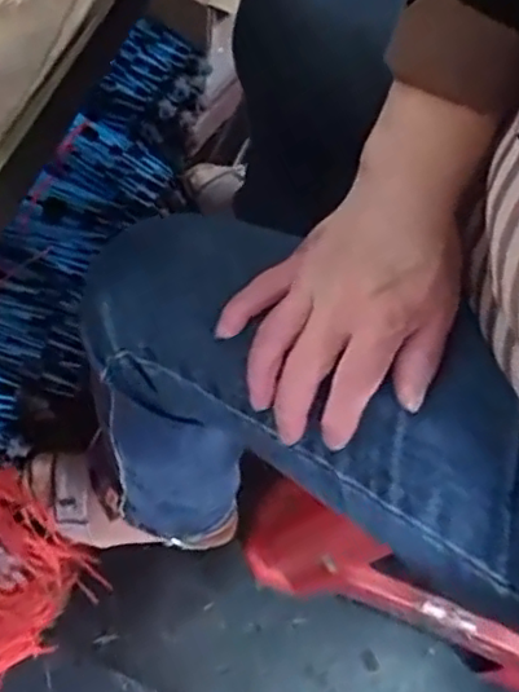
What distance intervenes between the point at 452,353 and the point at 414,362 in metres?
0.023

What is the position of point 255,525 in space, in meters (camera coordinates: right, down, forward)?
(-0.008, 0.220, 0.971)

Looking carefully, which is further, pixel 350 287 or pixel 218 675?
pixel 218 675

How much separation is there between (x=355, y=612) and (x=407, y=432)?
69.5cm

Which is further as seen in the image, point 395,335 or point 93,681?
point 93,681

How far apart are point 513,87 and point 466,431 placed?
16.7 centimetres

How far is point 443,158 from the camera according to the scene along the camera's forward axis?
37.1 centimetres

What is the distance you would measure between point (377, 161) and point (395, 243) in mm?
52

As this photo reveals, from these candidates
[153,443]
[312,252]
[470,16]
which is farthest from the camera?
[153,443]

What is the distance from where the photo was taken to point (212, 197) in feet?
3.043

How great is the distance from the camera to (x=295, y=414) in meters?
0.397

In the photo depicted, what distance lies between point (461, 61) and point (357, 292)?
0.119 metres

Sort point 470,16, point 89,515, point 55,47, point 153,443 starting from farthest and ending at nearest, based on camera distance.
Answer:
1. point 89,515
2. point 153,443
3. point 470,16
4. point 55,47

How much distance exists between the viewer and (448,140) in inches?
14.51

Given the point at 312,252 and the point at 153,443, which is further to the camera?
the point at 153,443

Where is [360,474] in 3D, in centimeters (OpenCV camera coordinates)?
(5.1, 6.4, 40.6)

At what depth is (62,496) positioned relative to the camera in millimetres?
769

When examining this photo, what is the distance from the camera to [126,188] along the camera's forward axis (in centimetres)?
89.9

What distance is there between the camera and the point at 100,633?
93.7 centimetres

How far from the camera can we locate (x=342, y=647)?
100.5cm

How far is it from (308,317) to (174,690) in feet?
2.328

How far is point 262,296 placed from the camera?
39.9cm

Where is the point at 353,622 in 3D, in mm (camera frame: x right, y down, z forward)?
(115, 347, 1019)
